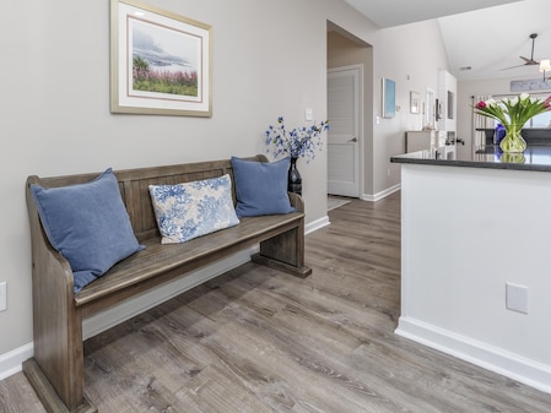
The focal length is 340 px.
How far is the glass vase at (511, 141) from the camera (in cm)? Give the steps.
Opposite edges: (513, 125), (513, 153)
Actual size ≈ 16.8 cm
Size in pixels = 153 − 125 = 28 px
Depth = focal length × actual size / size in pixels = 340 × 16.8 / 28 = 204.0 cm
